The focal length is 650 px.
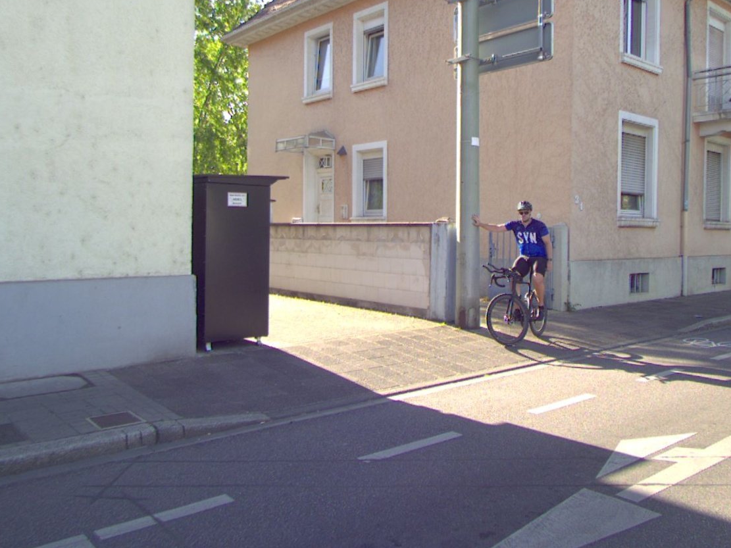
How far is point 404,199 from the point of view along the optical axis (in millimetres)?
15472

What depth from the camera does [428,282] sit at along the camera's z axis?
1027cm

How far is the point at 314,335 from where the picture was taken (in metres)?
8.49

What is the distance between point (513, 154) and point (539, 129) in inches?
28.9

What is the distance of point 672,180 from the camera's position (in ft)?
48.2

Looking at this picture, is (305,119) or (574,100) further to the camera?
(305,119)

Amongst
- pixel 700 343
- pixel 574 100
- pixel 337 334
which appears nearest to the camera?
pixel 337 334

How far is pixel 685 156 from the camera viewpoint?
15109 millimetres

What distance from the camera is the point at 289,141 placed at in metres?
18.1

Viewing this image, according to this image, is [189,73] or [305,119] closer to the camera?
[189,73]

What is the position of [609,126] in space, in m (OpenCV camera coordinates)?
(4.83, -2.81, 12.86)

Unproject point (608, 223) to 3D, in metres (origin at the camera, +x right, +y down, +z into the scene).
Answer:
(4.80, -0.96, 12.97)

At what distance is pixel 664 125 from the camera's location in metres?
14.3

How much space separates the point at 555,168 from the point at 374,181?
18.6 feet

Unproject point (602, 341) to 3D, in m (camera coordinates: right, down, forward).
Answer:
(3.35, 0.92, 9.38)

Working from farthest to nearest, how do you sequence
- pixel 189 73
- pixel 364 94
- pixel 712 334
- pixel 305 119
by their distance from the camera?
1. pixel 305 119
2. pixel 364 94
3. pixel 712 334
4. pixel 189 73

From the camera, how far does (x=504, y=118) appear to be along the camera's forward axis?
1316 cm

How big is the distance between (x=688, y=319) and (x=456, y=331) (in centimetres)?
481

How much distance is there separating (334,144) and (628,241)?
778cm

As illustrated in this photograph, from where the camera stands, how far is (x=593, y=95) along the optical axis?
40.8 feet

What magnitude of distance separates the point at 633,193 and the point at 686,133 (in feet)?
6.88

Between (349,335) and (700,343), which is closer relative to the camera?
(349,335)

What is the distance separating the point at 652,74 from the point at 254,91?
1174 centimetres
